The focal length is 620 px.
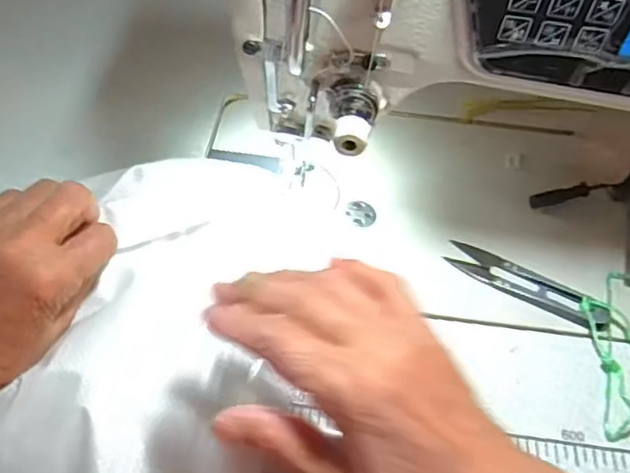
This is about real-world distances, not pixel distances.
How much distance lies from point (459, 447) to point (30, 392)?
0.215 m

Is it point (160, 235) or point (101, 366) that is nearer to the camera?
point (101, 366)

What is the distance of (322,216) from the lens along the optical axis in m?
0.415

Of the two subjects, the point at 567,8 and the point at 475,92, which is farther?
the point at 475,92

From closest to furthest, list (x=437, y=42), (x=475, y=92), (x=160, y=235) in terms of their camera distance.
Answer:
(x=437, y=42) < (x=160, y=235) < (x=475, y=92)

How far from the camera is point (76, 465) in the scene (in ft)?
0.997

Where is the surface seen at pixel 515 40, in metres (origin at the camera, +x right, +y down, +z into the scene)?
(0.085, -0.083, 0.268)

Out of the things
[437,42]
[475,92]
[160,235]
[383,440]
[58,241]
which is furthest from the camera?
[475,92]

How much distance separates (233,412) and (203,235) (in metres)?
0.178

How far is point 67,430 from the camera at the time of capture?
30.5 cm

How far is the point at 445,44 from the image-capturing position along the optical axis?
0.281m

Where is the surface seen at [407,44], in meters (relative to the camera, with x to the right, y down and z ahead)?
(0.042, -0.087, 0.285)

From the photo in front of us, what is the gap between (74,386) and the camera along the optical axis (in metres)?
0.308

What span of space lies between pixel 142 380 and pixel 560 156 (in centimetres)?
31.8

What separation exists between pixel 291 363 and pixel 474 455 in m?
0.072

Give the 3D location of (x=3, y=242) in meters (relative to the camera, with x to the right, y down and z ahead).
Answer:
(-0.149, 0.003, 0.295)

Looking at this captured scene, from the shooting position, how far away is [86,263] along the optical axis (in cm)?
31.3

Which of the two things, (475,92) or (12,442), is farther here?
(475,92)

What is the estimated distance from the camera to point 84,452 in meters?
0.301

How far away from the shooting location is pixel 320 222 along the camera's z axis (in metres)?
0.413

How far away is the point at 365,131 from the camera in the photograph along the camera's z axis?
293mm

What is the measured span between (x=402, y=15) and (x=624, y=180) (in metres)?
0.234

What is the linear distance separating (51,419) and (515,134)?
14.12 inches
